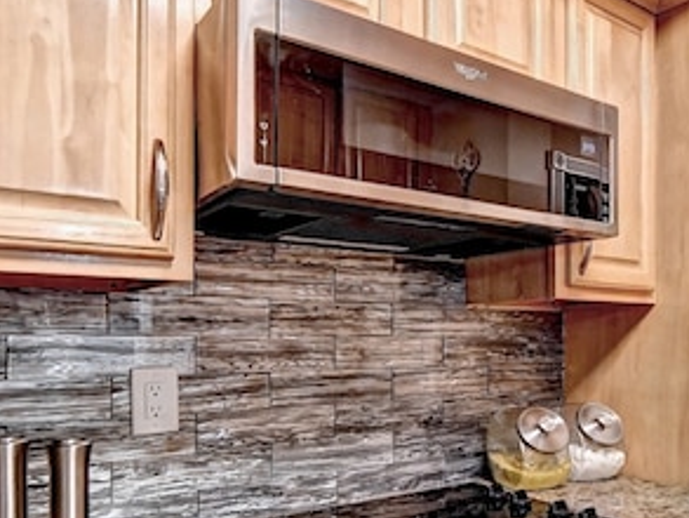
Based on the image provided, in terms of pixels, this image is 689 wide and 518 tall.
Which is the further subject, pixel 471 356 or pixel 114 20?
pixel 471 356

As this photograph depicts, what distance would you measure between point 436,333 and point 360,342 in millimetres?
233

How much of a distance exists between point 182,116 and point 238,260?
0.40 meters

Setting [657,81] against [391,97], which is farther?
[657,81]

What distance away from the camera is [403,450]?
1590mm

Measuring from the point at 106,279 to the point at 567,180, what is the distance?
2.92 feet

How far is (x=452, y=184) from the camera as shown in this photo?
1180mm

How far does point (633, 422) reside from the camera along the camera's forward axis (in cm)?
171

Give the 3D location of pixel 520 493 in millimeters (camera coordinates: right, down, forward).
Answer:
(417, 550, 1458)

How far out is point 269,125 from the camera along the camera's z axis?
101 cm

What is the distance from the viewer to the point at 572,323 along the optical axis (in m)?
1.92

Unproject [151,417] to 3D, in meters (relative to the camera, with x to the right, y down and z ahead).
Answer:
(-0.36, 0.31, 1.27)

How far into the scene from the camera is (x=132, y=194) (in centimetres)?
103

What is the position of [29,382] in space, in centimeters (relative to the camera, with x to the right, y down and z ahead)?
(-55, 22, 119)

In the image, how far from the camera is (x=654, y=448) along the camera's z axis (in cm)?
165

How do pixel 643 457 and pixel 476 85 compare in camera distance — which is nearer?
pixel 476 85

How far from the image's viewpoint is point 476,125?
1226 millimetres

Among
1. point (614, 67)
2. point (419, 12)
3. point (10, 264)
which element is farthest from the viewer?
point (614, 67)

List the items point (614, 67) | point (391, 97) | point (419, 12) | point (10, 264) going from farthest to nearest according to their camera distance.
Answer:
point (614, 67) > point (419, 12) > point (391, 97) > point (10, 264)

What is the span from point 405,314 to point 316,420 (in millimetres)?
351

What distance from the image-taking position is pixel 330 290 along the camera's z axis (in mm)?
1521

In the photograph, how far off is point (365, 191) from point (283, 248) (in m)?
0.44

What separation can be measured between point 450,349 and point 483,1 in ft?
2.69
